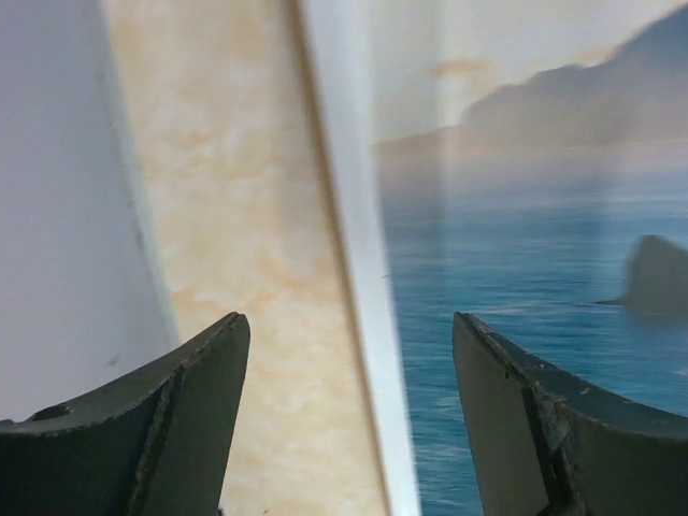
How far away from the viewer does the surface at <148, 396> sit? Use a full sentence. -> The distance between the lens and the surface at <148, 396> is 0.079 metres.
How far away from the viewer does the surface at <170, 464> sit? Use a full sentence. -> The distance between the lens and the surface at <170, 464> is 0.082 metres.
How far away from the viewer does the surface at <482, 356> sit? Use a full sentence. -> The distance between the lens and the surface at <482, 356> is 0.111 metres.
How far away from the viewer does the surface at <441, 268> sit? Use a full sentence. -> The distance between the lens and the surface at <441, 268> is 0.191 metres.
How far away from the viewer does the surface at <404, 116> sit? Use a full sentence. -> The distance between the lens and the surface at <404, 116> is 0.175 metres.
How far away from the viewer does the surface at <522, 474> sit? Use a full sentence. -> The distance between the lens and the surface at <522, 474> is 0.086 metres.
